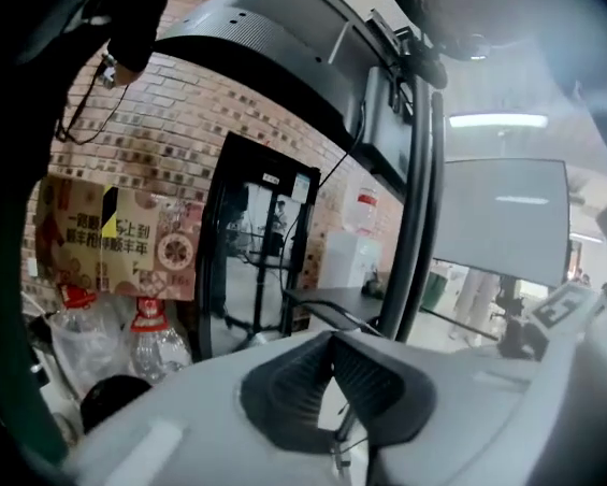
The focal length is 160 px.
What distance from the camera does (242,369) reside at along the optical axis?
0.206ft

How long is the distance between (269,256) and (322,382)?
49.0cm

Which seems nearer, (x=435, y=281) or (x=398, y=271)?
(x=398, y=271)

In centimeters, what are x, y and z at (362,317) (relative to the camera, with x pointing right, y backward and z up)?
(12.7, -31.6, -16.3)

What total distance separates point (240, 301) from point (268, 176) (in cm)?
42.4

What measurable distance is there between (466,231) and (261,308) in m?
1.368

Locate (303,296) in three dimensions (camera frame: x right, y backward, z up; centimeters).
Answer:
(-0.1, -41.3, -14.0)

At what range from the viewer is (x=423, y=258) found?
412mm

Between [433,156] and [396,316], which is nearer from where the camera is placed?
[396,316]

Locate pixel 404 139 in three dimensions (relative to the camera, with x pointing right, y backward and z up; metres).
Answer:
(0.281, -0.370, 0.305)

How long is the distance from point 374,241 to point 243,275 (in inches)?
30.58

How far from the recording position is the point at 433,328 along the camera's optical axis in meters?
1.376

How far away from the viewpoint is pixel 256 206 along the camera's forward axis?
511 mm

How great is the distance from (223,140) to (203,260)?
2.172 feet

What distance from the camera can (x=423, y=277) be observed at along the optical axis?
0.409 metres

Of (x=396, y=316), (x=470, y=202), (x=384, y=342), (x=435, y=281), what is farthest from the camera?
(x=435, y=281)

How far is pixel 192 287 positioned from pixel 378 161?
60.9 centimetres

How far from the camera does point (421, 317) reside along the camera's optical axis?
1666 mm

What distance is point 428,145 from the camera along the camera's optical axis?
27.5cm

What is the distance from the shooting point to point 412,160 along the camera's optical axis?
29.0cm

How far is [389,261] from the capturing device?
1.831 metres

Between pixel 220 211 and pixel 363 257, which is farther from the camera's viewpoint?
pixel 363 257

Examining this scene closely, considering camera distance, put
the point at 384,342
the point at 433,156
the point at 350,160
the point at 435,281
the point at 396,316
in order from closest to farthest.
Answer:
the point at 384,342
the point at 396,316
the point at 433,156
the point at 350,160
the point at 435,281
